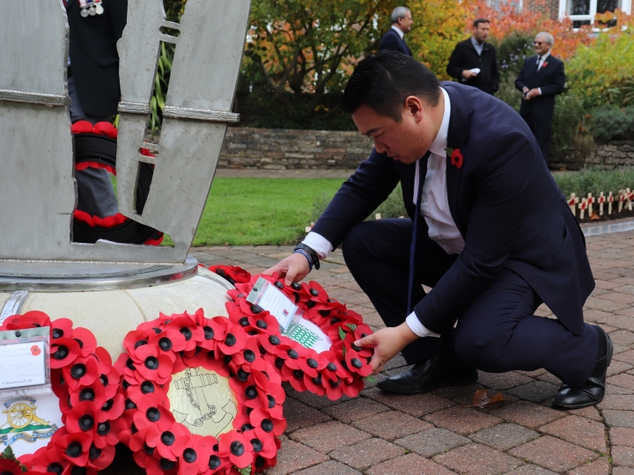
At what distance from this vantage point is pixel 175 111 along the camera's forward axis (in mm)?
2474

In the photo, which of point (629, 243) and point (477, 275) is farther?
point (629, 243)

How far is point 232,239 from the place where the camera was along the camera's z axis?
587 cm

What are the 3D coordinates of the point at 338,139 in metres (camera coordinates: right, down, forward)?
(0.35, -1.62, 12.74)

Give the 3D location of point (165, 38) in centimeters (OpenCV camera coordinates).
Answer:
(-48, -63, 245)

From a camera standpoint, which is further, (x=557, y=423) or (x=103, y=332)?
(x=557, y=423)

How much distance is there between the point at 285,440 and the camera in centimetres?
244

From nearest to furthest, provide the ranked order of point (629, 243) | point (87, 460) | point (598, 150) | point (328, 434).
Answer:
point (87, 460) < point (328, 434) < point (629, 243) < point (598, 150)

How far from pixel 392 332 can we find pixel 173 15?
11933 mm

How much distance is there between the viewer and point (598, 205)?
7.98 meters

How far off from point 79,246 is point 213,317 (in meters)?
0.55

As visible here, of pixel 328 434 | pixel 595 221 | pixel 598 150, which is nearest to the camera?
pixel 328 434

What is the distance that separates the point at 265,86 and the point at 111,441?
12719mm

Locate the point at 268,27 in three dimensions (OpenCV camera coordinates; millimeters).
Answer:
(-848, -3641, 13402)

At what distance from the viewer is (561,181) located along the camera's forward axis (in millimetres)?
8277

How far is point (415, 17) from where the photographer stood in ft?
42.7

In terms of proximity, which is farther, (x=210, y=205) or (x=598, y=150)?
(x=598, y=150)

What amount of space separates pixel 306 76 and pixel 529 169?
486 inches

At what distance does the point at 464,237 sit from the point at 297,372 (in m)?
0.81

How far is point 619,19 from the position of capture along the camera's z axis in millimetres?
19074

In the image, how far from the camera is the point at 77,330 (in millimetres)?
2117

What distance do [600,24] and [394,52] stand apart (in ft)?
65.7

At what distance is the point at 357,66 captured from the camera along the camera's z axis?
251cm
